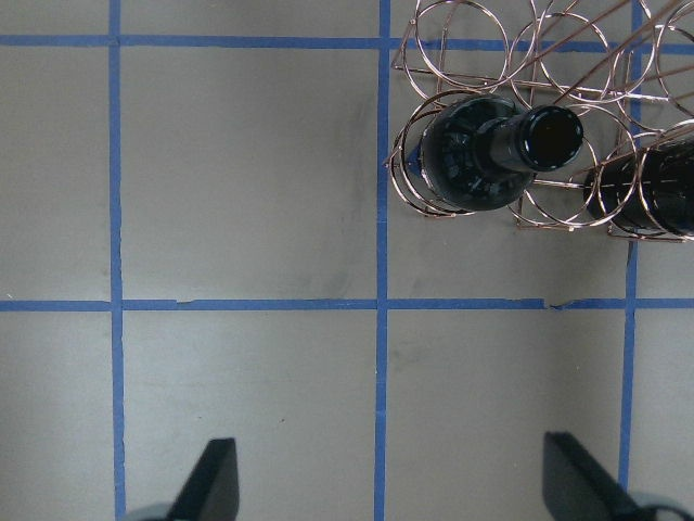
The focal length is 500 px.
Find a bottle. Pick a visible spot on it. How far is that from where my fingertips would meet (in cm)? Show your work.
Where the fingertips would meet: at (387, 446), depth: about 16.0 cm
Bottle: at (480, 152), depth: about 27.2 cm
Forward = object depth - fingertip depth = 27.2 - 16.0 = 11.2 cm
Right of the fingertips: about 5.8 cm
Down from the fingertips: about -11.7 cm
Distance = sqrt(forward^2 + right^2 + down^2) = sqrt(11.2^2 + 5.8^2 + (-11.7)^2) = 17.2 cm
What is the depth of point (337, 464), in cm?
47.6
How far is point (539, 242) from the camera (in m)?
0.47
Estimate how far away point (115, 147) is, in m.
0.45
